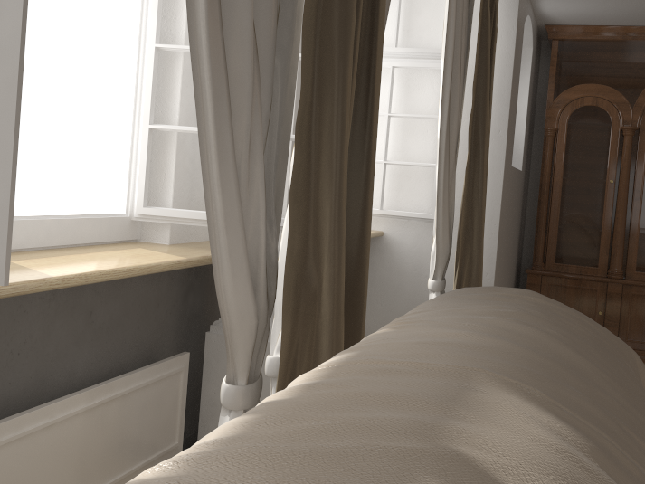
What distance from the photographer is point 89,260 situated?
213 cm

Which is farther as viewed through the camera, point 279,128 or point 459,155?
point 459,155

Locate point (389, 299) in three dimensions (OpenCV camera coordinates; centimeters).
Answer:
(39, 34, 470)

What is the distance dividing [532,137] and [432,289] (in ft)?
8.92

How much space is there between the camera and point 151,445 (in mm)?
2577

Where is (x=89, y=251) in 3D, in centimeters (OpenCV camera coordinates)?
(-69, 3, 237)

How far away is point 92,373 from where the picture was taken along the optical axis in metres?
2.41

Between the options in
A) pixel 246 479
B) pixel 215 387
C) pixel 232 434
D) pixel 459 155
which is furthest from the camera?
pixel 459 155

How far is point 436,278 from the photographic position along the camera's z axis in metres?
4.02

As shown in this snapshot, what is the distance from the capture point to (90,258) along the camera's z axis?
7.19 ft

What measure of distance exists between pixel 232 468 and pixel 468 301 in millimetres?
855

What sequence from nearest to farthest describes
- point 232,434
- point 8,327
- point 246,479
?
point 246,479 < point 232,434 < point 8,327

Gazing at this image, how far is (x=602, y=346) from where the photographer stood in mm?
1221

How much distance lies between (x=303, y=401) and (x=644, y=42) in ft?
18.3

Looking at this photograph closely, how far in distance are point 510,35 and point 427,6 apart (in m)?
0.50

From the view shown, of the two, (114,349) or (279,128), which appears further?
(114,349)

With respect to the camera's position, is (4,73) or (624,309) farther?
(624,309)

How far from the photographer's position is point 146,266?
2.16 meters

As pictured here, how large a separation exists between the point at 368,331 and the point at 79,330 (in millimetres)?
2628

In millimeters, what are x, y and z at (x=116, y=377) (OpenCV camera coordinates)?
(-605, 397, 2359)

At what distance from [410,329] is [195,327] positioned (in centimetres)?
211

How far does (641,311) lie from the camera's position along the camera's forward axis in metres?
5.59

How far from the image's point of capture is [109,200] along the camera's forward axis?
272 cm
